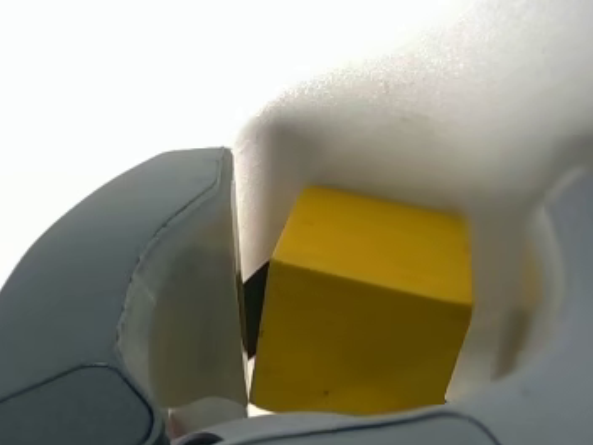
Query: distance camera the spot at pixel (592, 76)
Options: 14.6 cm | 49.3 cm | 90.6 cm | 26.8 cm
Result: 14.6 cm
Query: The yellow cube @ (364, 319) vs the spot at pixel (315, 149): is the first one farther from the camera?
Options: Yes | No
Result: No
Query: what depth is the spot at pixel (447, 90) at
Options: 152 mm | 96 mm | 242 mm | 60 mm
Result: 152 mm
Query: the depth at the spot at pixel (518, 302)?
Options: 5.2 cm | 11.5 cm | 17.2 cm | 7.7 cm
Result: 17.2 cm
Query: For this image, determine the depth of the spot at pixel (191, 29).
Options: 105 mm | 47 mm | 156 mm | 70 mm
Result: 156 mm
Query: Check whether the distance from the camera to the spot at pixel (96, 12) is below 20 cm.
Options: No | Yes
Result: Yes
